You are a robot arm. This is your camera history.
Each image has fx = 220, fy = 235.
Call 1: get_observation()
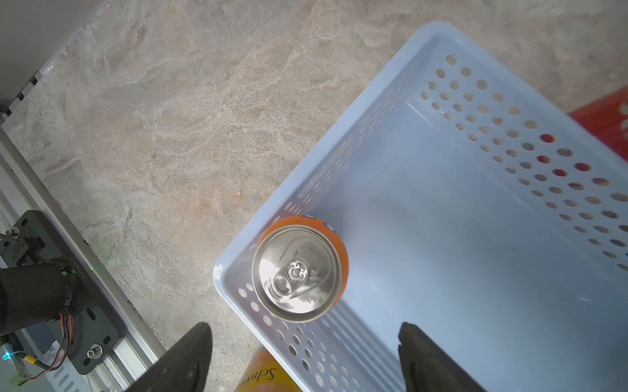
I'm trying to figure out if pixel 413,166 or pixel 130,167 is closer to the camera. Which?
Pixel 413,166.
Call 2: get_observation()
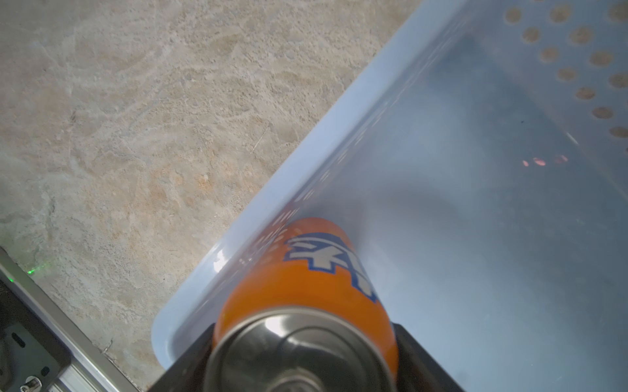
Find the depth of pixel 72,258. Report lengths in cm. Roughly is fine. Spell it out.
Twenty centimetres.
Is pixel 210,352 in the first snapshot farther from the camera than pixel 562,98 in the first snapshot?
No.
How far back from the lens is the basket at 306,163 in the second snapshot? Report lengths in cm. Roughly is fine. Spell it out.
Nine centimetres.
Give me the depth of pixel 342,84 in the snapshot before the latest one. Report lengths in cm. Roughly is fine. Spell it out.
Twenty-six centimetres.
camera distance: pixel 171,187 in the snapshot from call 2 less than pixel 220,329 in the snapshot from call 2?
No.
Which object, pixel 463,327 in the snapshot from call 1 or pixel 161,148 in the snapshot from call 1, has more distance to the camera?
Pixel 161,148 in the snapshot from call 1.
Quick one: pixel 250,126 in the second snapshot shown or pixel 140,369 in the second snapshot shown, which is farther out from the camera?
Pixel 140,369 in the second snapshot shown.
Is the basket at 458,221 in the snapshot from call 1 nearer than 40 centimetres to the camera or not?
Yes.
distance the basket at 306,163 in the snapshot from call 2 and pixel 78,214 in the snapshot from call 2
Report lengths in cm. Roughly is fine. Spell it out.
Twenty-three centimetres.
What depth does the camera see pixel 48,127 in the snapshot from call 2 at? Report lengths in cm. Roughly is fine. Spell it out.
Nineteen centimetres.
